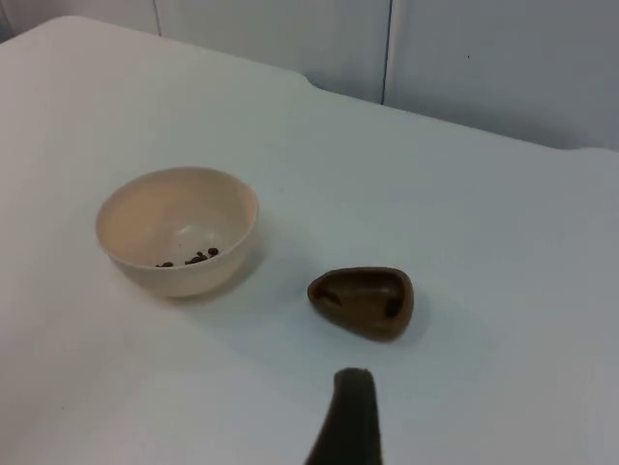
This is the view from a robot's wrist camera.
distance camera the cup at x=365, y=301
A) 21 in
B) 10 in
A
Estimate the camera's range to pixel x=520, y=394.
A) 13 in
B) 19 in
B
How far does the camera sit from pixel x=527, y=252?
A) 23 in
B) 110 in
C) 51 in
D) 237 in
A
Please tell me the depth of pixel x=563, y=70 as seen from the camera.
A) 6 in
B) 10 in
C) 17 in
D) 27 in
D
Depth comparison between pixel x=500, y=377 and pixel x=447, y=193: which is farther?
A) pixel x=447, y=193
B) pixel x=500, y=377
A
Checking: how far is pixel x=138, y=320 from my camera right now?
A) 35 in
B) 21 in
B
